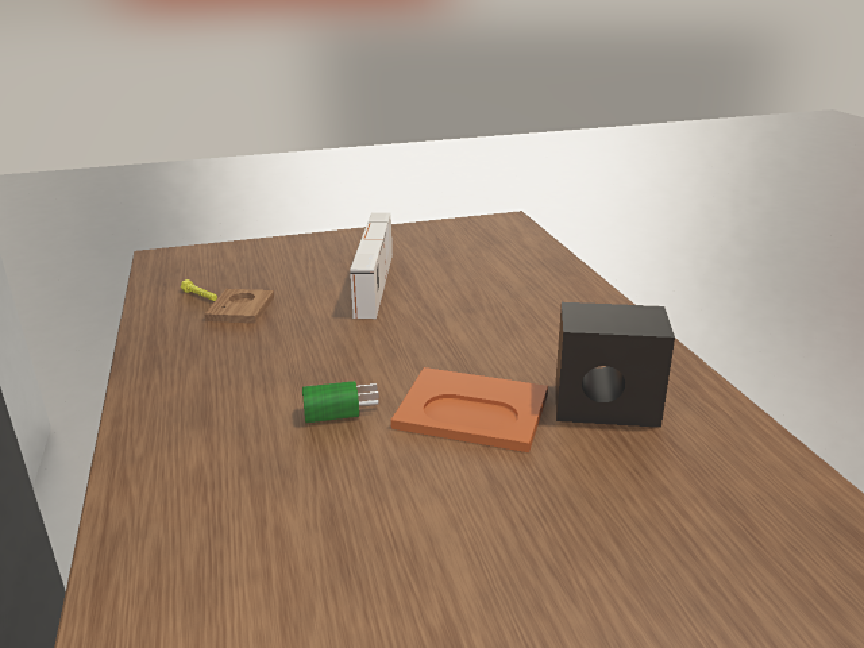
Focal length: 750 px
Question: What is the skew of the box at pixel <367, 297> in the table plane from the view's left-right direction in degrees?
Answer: 87°

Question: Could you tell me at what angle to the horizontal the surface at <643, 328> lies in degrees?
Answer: 1°

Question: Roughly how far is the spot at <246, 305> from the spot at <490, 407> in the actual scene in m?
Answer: 0.32 m

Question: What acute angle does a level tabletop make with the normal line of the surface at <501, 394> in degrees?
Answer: 88°

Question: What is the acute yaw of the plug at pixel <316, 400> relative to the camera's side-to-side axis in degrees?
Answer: 11°

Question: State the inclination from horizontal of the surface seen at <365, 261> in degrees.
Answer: 0°

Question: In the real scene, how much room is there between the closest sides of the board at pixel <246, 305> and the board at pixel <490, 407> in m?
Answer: 0.21 m

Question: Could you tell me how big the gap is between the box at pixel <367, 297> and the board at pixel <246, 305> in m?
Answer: 0.10 m

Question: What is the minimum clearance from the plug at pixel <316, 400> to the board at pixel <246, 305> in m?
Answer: 0.18 m

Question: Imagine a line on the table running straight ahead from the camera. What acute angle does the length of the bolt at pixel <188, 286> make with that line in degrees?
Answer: 50°

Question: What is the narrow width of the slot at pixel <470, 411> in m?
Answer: 0.04 m

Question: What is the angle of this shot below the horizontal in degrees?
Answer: 27°

